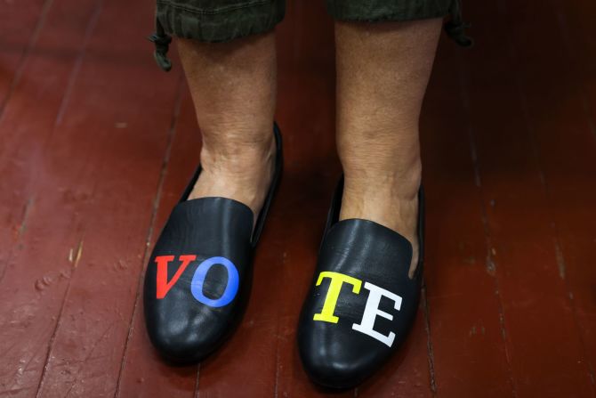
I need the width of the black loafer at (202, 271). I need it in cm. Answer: 8.9 centimetres
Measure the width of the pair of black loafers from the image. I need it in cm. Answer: 23.4 centimetres
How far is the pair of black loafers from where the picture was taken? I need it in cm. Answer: 86.5 centimetres
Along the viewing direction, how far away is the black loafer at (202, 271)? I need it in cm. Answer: 88.9 centimetres
